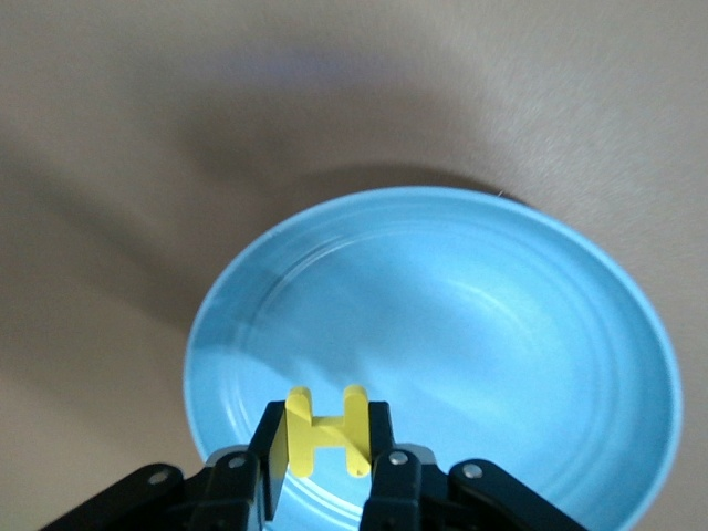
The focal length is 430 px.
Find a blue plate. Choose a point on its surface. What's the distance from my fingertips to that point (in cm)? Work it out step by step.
Where the fingertips would meet: pixel (328, 423), depth ≈ 16.4 cm
Blue plate: pixel (514, 351), depth ≈ 18.1 cm
Forward = object depth − fingertip depth = 18.1 − 16.4 = 1.7 cm
Right of the fingertips ≈ 7.8 cm
Down from the fingertips ≈ -2.4 cm
Straight-line distance = √(forward² + right² + down²) = √(1.7² + 7.8² + (-2.4)²) = 8.3 cm
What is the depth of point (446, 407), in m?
0.195
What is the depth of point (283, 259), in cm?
17.2
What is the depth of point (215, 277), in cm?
19.3
